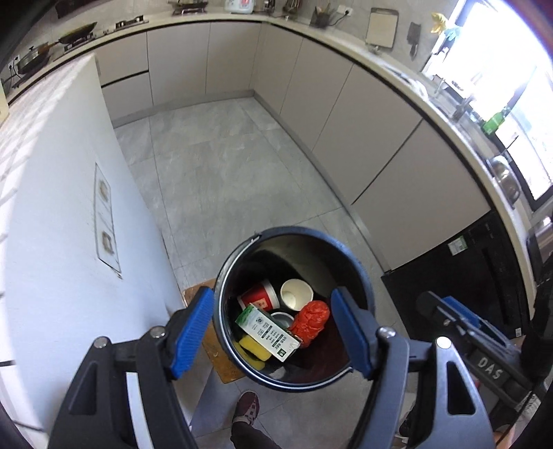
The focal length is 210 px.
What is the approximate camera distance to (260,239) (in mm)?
303

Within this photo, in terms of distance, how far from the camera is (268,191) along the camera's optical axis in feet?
3.970

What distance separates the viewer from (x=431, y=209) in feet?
2.332

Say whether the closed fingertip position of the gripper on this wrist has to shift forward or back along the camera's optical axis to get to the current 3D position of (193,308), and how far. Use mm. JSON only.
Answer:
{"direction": "back", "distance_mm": 38}

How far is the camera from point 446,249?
0.666m

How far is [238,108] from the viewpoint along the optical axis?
1533mm

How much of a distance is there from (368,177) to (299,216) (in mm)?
445

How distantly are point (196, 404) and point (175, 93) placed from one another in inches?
73.37

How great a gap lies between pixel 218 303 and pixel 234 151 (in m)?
1.238

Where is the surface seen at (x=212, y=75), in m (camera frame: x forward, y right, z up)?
(1.286, -0.460, 1.276)

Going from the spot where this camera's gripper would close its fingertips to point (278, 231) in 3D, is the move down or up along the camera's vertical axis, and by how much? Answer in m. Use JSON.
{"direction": "up", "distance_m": 0.039}

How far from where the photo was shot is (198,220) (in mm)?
1046

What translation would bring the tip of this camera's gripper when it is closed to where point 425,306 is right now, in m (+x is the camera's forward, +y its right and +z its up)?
(0.001, 0.129, -0.024)

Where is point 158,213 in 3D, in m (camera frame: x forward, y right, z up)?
(1.015, -0.594, 0.116)

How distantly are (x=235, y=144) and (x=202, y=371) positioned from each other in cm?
131.3

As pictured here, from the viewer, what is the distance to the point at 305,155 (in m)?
1.408

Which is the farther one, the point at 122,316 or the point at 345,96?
the point at 345,96

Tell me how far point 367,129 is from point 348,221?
1.888 ft

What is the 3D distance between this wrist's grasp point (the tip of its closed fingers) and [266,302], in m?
0.340

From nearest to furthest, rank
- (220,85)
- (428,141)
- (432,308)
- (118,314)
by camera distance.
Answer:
(432,308) < (118,314) < (428,141) < (220,85)

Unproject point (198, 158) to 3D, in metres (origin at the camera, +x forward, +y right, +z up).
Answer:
(1.224, -0.453, 0.487)

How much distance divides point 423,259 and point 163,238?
1.274 m

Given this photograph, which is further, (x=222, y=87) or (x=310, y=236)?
(x=222, y=87)

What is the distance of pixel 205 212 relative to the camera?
42.33 inches

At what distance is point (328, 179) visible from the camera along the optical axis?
1274 mm

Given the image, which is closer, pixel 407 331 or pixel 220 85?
pixel 407 331

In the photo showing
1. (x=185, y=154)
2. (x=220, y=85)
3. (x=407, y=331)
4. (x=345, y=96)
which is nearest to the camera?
(x=345, y=96)
